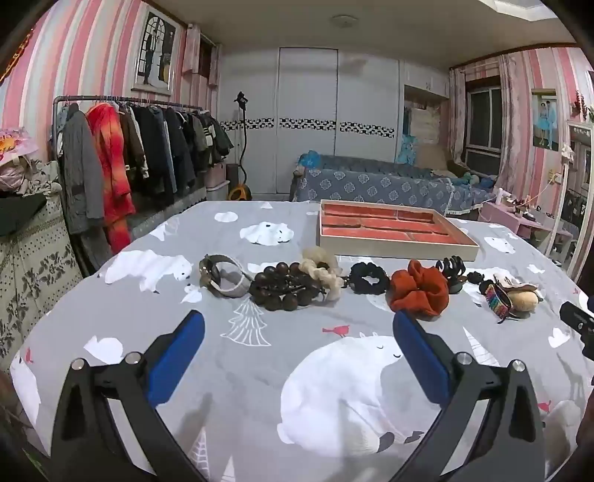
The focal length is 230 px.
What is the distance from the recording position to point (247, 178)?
11.838ft

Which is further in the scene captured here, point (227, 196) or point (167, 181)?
point (227, 196)

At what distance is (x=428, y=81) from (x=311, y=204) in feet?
12.91

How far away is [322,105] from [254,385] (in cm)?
371.5

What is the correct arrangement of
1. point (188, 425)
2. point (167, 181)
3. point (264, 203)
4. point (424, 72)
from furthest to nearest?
1. point (424, 72)
2. point (167, 181)
3. point (264, 203)
4. point (188, 425)

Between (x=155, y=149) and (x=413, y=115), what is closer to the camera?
(x=155, y=149)

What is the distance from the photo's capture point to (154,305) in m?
0.24

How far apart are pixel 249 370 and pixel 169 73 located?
2.95 m

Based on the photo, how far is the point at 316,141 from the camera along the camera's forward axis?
10.949 ft

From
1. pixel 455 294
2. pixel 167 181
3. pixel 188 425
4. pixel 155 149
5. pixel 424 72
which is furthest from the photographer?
pixel 424 72

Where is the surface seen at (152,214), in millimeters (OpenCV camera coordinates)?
(-1180, -235, 1581)

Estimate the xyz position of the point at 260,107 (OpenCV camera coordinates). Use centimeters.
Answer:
(-58.1, -215.9, 313.3)

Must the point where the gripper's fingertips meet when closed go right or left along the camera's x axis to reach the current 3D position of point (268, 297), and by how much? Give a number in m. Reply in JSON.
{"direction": "left", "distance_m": 0.033}

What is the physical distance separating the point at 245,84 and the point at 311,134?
1.39m

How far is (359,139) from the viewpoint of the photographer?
3269mm

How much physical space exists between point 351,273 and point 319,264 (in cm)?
5.4

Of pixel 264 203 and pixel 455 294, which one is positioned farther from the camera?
pixel 264 203

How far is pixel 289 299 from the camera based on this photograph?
10.15 inches

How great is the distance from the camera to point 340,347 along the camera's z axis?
0.21 m

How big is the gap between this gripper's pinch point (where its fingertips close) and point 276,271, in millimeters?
191

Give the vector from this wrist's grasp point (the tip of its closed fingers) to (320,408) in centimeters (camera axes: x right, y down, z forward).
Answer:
(1.9, 9.7, 1.7)

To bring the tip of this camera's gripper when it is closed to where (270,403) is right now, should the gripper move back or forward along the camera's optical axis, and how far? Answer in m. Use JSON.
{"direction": "forward", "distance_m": 0.020}

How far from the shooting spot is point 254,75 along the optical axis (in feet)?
9.43

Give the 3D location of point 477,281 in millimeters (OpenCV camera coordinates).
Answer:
(303, 65, 293)

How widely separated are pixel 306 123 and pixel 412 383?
366.4 cm

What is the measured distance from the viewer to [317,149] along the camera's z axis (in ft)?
11.12

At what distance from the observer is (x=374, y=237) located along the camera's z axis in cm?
45.6
